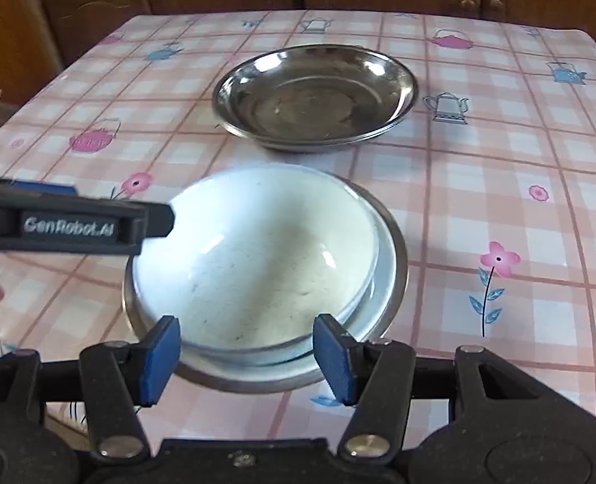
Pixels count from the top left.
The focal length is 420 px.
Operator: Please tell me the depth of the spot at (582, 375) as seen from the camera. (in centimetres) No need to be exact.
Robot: Approx. 21 centimetres
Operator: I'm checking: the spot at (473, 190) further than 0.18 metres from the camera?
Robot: Yes
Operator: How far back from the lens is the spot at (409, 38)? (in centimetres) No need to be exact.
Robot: Approx. 52 centimetres
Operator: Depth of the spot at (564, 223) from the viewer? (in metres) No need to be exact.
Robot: Approx. 0.29 metres
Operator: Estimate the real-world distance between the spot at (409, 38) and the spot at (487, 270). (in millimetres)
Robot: Approx. 389 millimetres
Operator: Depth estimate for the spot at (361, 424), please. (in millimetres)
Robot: Approx. 65 millimetres
